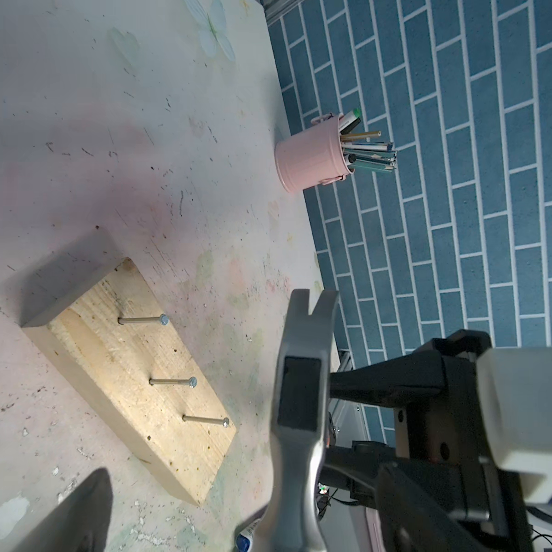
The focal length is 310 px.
(1) Along the approach direction, how far must the gripper still advance to reach the wooden block near [104, 355], in inches? Use a full sentence.
Solution: The fingertips would come level with the wooden block near [104, 355] after a forward move of 4.5 inches.
(2) Is the wooden block near [104, 355] to the gripper's left or to its right? Use a full sentence.
Solution: To line up with the wooden block near [104, 355], the gripper must shift left.
